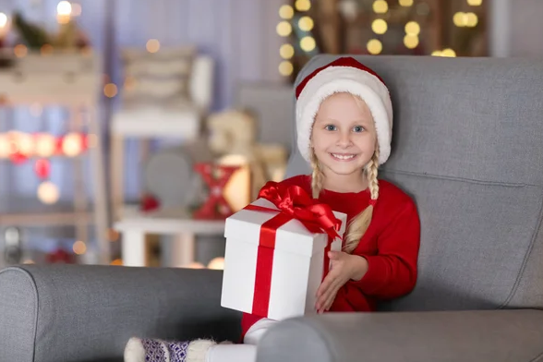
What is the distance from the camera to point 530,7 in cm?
329

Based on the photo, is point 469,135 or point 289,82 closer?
point 469,135

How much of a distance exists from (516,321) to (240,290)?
436mm

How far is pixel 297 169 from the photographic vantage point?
69.1 inches

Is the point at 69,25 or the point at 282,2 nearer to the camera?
the point at 69,25

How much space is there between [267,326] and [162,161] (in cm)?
161

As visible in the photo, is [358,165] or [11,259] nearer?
[358,165]

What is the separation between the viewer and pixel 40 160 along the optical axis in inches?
160

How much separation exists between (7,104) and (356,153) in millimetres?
3018

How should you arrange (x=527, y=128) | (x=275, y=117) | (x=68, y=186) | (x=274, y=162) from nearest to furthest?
(x=527, y=128)
(x=274, y=162)
(x=275, y=117)
(x=68, y=186)

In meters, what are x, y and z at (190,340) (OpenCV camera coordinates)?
(-0.15, 0.29, 1.54)

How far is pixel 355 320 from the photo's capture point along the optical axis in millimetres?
1107

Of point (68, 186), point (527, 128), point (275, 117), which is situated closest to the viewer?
point (527, 128)

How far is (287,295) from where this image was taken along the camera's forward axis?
1336 mm

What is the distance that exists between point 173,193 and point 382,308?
1457 millimetres

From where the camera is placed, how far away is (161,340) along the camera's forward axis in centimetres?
143

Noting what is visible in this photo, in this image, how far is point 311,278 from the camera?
1326 millimetres

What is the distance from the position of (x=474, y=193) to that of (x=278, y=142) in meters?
2.59

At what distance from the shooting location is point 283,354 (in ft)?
3.49

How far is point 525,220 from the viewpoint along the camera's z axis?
1431 millimetres

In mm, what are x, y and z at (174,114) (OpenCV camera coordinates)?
(-538, -368, 4735)

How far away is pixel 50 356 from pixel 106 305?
0.44 feet

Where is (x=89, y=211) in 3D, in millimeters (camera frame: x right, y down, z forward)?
(-1071, 182, 4985)
